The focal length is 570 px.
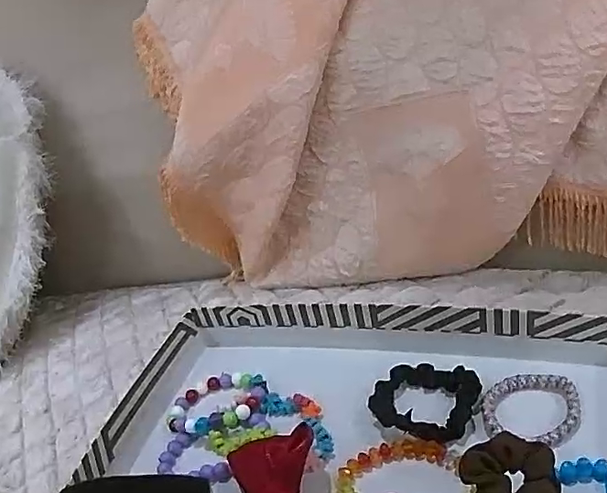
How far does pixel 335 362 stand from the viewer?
0.38 metres

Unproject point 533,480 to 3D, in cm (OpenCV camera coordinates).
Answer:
(9.9, 9.7, 21.3)

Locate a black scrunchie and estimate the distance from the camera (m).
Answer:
[426, 402], 0.321 m

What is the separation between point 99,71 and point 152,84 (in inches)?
3.22

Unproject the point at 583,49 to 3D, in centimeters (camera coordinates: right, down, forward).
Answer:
(17.1, -14.2, 32.5)

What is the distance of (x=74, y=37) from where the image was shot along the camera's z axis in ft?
1.75

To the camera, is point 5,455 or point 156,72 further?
point 156,72

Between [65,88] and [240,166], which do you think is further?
[65,88]

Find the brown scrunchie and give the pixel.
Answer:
(517, 487)

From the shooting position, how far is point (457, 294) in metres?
0.42

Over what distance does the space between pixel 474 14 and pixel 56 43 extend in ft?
1.35

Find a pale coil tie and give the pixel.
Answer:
(531, 409)

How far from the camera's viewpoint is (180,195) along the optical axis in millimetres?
471

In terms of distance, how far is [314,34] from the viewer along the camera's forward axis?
412mm

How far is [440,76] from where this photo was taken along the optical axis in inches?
15.24

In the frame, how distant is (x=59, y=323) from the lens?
581mm

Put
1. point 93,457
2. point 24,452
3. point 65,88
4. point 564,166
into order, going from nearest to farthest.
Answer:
point 93,457 < point 564,166 < point 24,452 < point 65,88

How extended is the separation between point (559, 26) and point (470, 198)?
0.14 metres

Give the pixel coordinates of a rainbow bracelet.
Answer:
(394, 487)

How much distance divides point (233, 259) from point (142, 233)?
0.431 ft

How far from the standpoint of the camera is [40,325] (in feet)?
1.94
